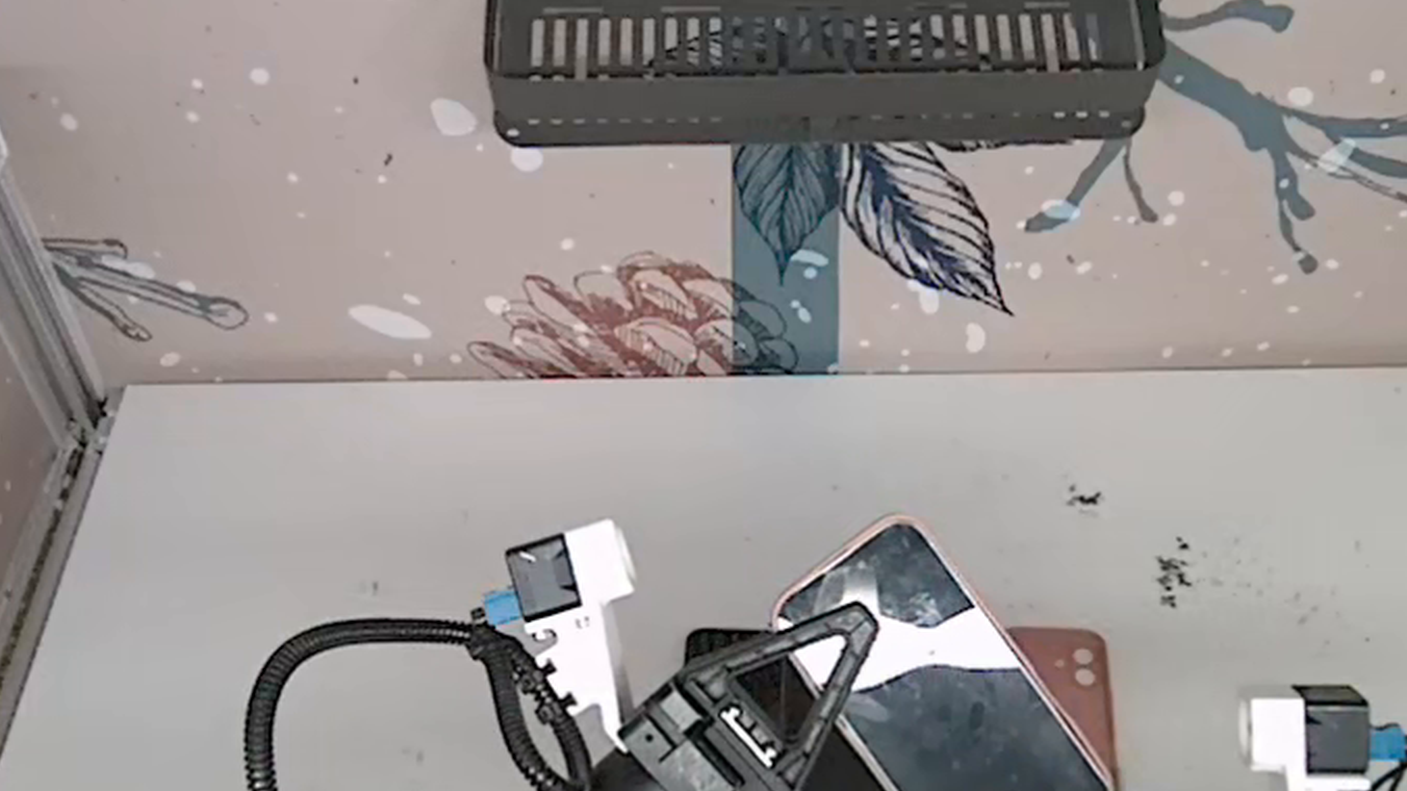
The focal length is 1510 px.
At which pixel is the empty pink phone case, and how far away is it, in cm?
(1068, 669), 107.1 cm
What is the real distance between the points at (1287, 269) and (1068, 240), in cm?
18.5
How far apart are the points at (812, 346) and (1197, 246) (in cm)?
31.9
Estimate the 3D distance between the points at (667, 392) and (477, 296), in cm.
17.7
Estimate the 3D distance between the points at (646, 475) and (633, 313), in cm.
14.4
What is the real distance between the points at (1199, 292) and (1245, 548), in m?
0.229
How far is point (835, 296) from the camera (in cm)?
124.2
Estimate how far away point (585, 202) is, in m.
1.172
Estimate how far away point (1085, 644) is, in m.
1.085
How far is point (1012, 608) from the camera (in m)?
1.115
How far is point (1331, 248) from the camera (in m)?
1.206
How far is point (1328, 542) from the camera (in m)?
1.145
